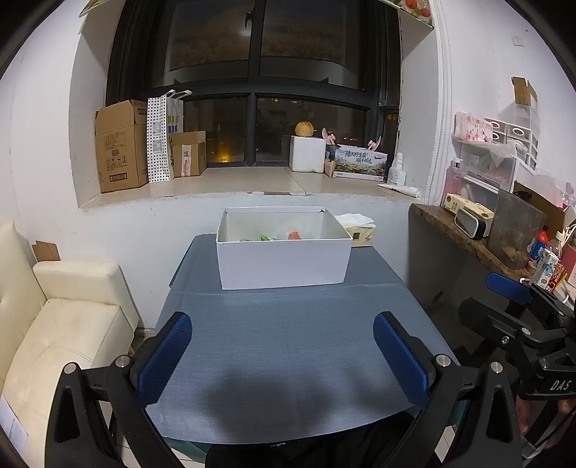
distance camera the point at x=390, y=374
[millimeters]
296mm.
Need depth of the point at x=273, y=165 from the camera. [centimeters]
116.3cm.
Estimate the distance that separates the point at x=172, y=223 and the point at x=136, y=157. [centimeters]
36.0cm.
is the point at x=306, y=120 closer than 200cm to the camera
Yes.
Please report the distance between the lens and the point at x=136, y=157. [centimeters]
70.1cm.
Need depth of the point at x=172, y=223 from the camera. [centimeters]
69.0cm.
